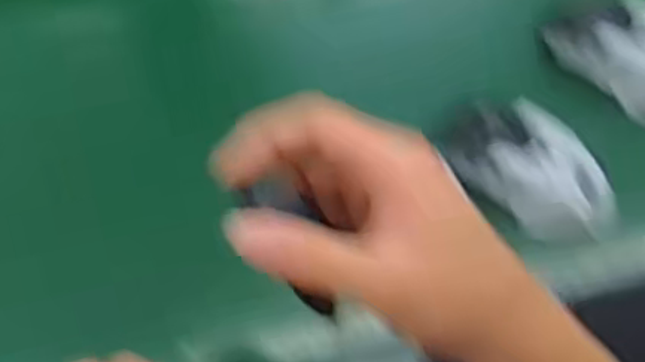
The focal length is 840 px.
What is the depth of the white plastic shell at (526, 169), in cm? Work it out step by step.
Edge pixels: (462, 113), (611, 227)
Real size ≈ 12.1 cm
Size in the image = sqrt((611 - 462)^2 + (227 - 113)^2) = 188 px
Distance from the camera = focal length * real size / size in the image = 840 * 12.1 / 188 = 54.1 cm
